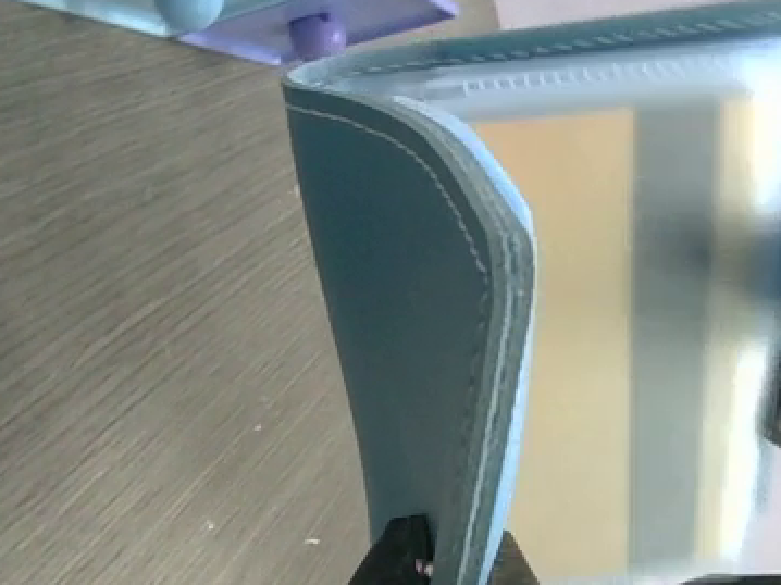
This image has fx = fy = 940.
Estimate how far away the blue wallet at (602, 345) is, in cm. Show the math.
Real size ≈ 9.7 cm
Edge pixels: (557, 26), (636, 581)
Size in the image = sqrt((636 - 557)^2 + (581 - 26)^2) = 561 px
Depth = focal length * real size / size in the image = 940 * 9.7 / 561 = 16.3 cm
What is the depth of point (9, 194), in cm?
23.5
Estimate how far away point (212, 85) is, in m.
0.324
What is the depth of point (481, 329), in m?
0.101
